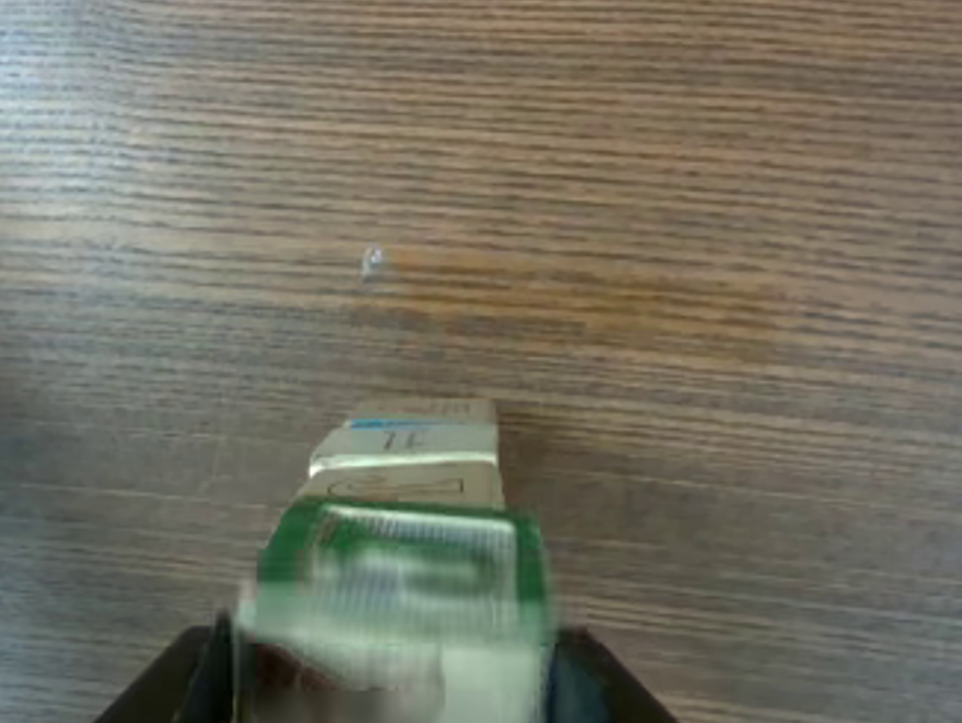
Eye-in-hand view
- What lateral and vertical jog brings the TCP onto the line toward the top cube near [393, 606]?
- 0.1 cm to the right; 0.8 cm up
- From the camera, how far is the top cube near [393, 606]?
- 9.2 cm
